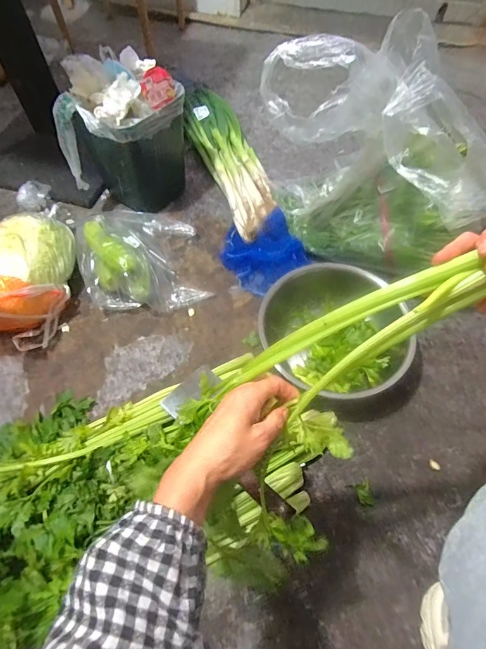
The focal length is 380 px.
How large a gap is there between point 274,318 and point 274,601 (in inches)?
20.95

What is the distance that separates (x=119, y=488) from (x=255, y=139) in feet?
3.698

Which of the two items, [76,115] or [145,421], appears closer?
[145,421]

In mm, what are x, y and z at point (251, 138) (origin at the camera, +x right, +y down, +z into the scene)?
(29, -624, 1270)

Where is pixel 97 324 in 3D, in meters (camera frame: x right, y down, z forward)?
(-0.342, 0.001, 0.891)

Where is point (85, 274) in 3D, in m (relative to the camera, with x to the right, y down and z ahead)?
(-0.362, -0.116, 0.869)

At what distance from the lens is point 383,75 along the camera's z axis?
2.126 feet

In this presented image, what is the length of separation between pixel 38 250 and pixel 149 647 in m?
0.796

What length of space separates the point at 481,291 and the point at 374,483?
0.518 m

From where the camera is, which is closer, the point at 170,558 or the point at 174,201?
the point at 170,558

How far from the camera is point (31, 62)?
40.06 inches

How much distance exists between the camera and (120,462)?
2.164 feet

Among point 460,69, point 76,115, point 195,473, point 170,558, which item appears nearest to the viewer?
point 170,558

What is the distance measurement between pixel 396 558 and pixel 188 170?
1.125m

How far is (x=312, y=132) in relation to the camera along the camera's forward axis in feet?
2.254

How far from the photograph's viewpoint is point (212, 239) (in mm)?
1024

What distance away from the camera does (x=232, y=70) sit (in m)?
1.513

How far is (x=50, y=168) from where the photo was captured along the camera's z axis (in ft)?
3.730

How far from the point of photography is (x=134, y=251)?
869 mm

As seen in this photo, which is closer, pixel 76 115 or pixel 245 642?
pixel 245 642

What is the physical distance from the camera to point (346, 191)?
890mm

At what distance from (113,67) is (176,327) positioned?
602 millimetres

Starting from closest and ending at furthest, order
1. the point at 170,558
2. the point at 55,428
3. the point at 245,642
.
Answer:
the point at 170,558, the point at 245,642, the point at 55,428
